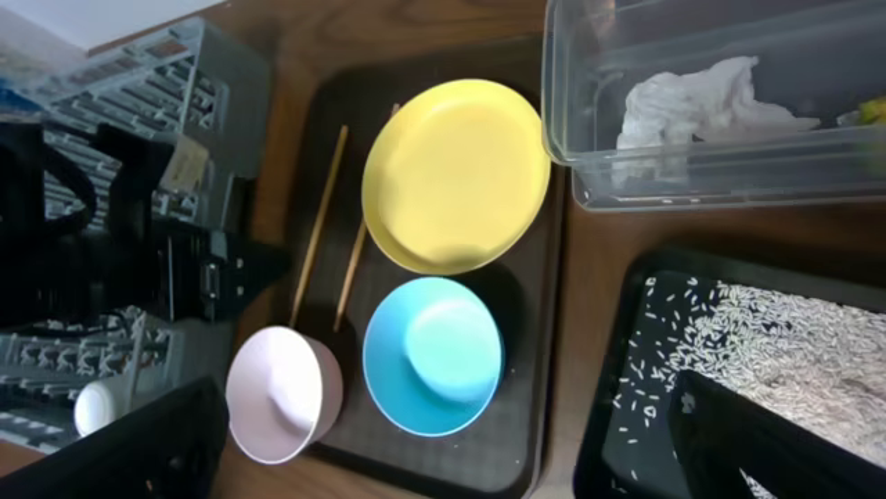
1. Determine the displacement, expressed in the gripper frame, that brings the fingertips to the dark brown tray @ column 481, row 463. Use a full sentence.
You'd move 32 mm to the right, 232 mm down and 181 mm forward.
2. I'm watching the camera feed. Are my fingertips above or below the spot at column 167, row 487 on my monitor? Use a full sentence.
In the photo, the fingertips are above the spot at column 167, row 487.
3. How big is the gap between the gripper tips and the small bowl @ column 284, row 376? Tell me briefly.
Looks like 407 mm.
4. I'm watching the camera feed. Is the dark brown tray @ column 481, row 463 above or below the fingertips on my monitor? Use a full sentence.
The dark brown tray @ column 481, row 463 appears below the fingertips in the camera image.
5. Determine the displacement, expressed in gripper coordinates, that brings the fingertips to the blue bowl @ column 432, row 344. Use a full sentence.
Go 7 mm to the left, 168 mm down and 250 mm forward.
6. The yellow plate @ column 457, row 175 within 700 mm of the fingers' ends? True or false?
true
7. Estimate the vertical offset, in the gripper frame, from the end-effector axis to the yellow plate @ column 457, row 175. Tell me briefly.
It's 41 mm down.
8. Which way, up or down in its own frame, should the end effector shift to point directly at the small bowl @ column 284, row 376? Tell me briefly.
Go down.
